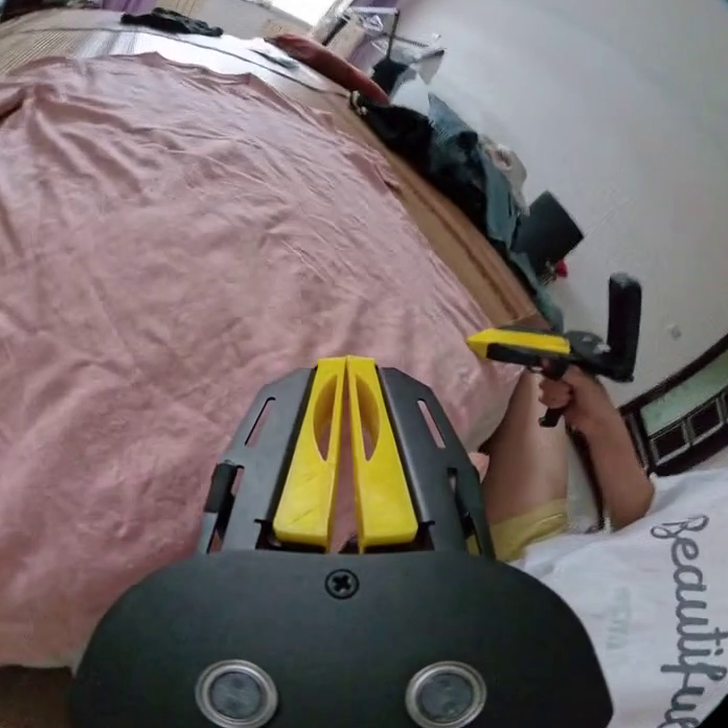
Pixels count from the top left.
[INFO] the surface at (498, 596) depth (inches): 1.7
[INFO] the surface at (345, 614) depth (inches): 1.6
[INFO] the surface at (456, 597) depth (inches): 1.7
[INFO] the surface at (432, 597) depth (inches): 1.7
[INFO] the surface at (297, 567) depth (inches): 1.9
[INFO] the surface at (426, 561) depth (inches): 2.0
